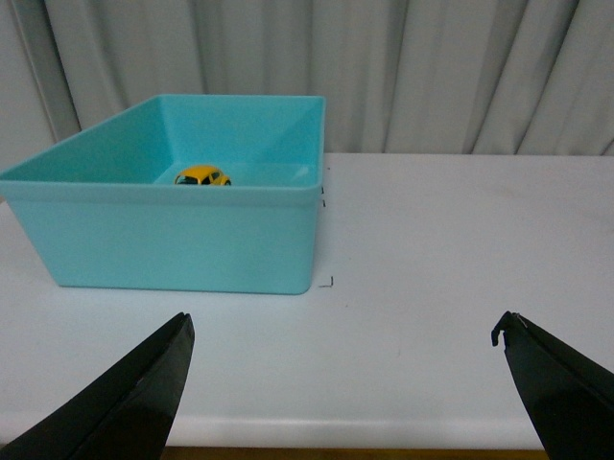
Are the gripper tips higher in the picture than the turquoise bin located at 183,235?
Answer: No.
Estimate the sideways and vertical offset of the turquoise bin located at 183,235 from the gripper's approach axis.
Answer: Left by 0.11 meters, down by 0.08 meters.
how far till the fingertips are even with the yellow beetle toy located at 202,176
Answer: 0.38 meters.
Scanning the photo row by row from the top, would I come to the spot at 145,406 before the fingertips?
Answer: No.
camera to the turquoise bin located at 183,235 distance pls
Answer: 0.30 meters.
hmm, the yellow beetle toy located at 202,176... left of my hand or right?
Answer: Left.
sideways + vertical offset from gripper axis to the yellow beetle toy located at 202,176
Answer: Left by 0.14 meters, down by 0.11 meters.
